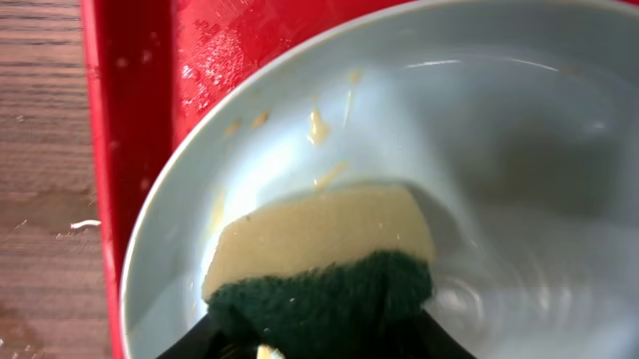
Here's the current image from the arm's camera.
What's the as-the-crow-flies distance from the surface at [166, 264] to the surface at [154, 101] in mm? I'd say 47 millimeters.
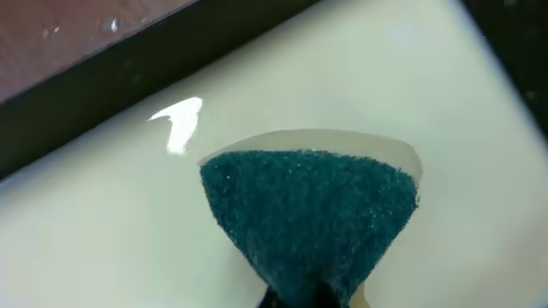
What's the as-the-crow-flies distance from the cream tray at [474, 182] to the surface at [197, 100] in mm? I'd say 128 millimeters.
